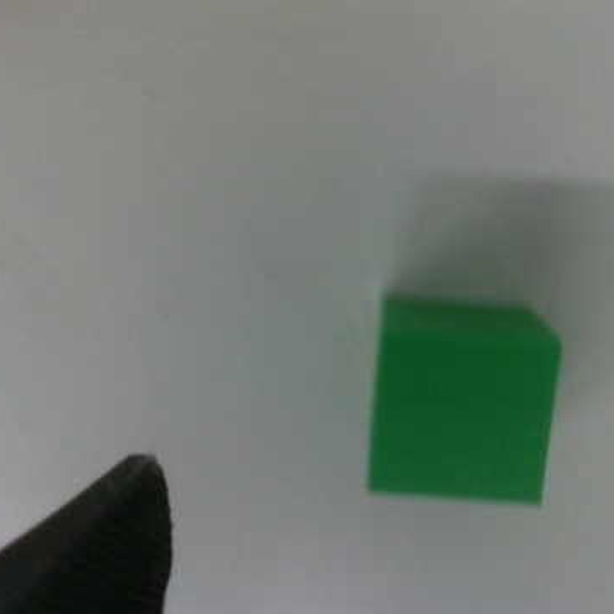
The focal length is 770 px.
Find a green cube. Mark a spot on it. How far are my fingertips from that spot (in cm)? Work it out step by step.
Where the fingertips would meet: pixel (396, 518), depth ≈ 11.9 cm
Green cube: pixel (464, 399), depth ≈ 19.6 cm
Ahead = object depth − fingertip depth = 19.6 − 11.9 = 7.7 cm
Right of the fingertips ≈ 2.2 cm
Down from the fingertips ≈ -0.9 cm
Straight-line distance = √(ahead² + right² + down²) = √(7.7² + 2.2² + (-0.9)²) = 8.1 cm
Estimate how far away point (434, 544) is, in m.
0.262
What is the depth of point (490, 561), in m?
0.263
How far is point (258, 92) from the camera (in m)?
0.234
